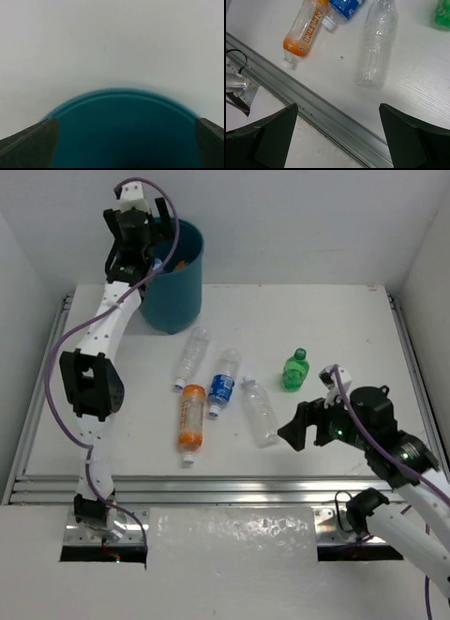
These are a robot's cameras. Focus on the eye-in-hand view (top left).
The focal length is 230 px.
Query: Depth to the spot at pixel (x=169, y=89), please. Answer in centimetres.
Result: It's roughly 32.5 cm from the lens.
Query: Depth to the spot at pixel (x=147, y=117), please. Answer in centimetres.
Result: It's roughly 32.7 cm from the lens.
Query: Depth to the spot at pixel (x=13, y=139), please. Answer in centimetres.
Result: It's roughly 10.9 cm from the lens.
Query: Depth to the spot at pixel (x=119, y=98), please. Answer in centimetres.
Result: It's roughly 31.1 cm from the lens.
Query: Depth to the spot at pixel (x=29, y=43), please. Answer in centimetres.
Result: It's roughly 31.9 cm from the lens.
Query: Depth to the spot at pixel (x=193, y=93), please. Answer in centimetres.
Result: It's roughly 32.2 cm from the lens.
